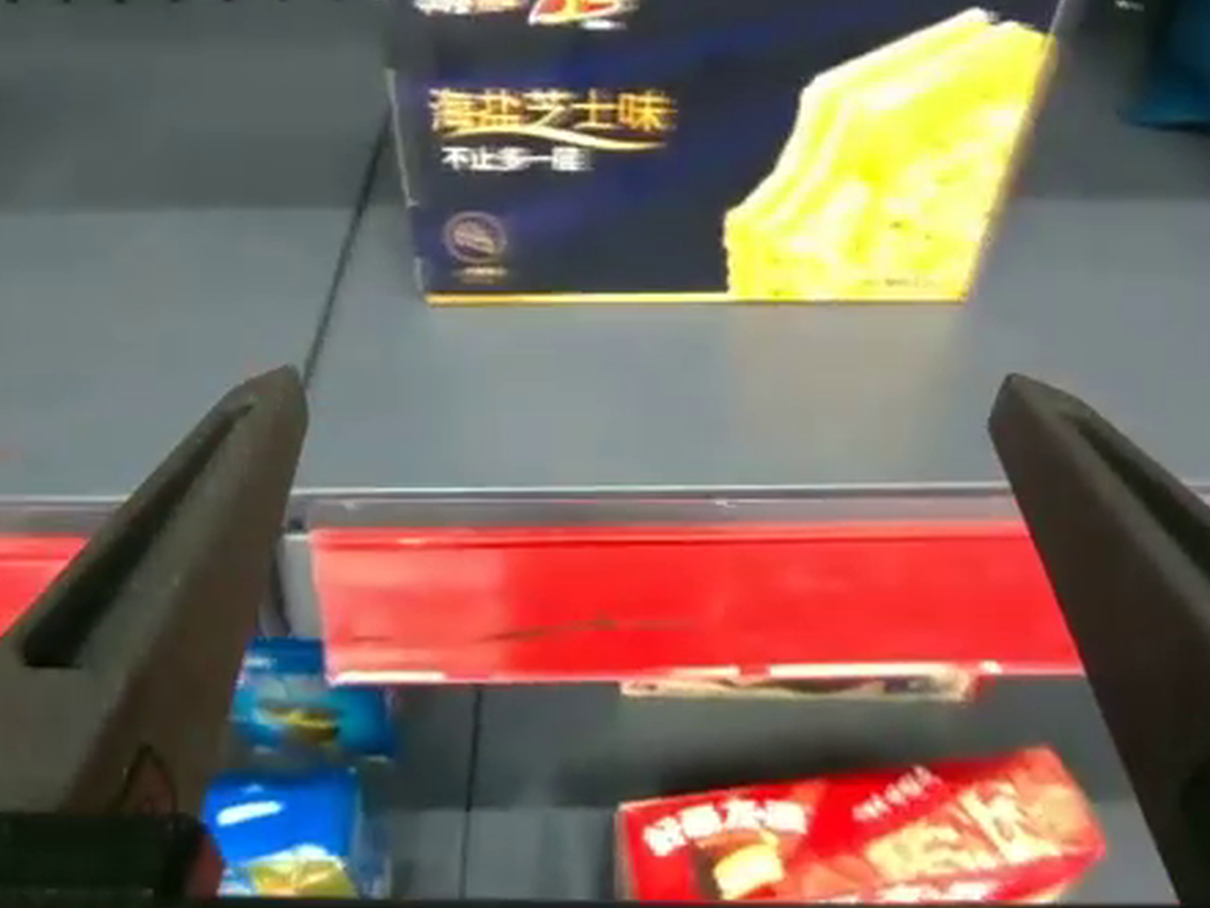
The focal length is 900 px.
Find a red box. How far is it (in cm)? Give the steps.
Position in the image: (871, 827)
Opposite edges: (621, 880), (1097, 816)
Size in the image = √((1097 - 621)² + (880 - 816)²) = 480 px
True size ≈ 26.0 cm
Depth = focal length × true size / size in the image = 900 × 26.0 / 480 = 48.8 cm
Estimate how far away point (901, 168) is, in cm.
25.3
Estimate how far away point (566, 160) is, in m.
0.251
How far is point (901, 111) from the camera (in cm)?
24.2
